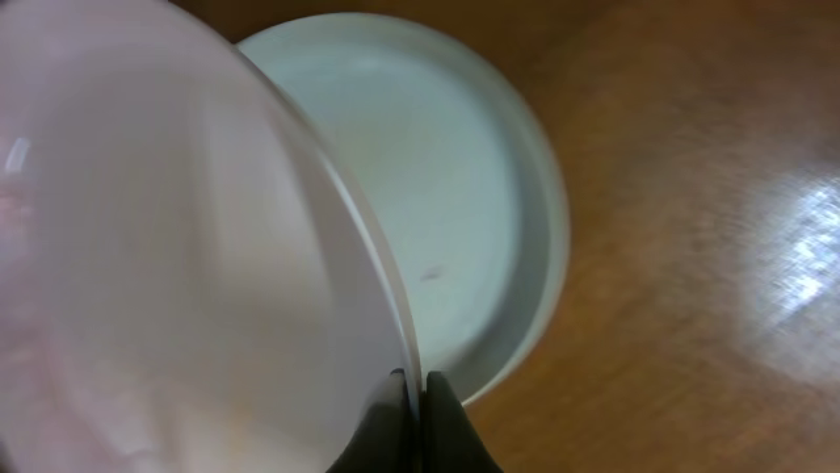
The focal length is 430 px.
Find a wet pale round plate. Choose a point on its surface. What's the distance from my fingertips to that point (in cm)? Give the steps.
Where the fingertips would meet: at (415, 391), depth ≈ 9.5 cm
Wet pale round plate: at (424, 124), depth ≈ 20.0 cm
Ahead = object depth − fingertip depth = 20.0 − 9.5 = 10.5 cm
Right of the fingertips ≈ 0.4 cm
Down from the fingertips ≈ -8.7 cm
Total distance = √(ahead² + right² + down²) = √(10.5² + 0.4² + (-8.7)²) = 13.6 cm
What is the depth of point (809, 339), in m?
0.187
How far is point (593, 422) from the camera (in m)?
0.209
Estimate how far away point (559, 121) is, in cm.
19.1
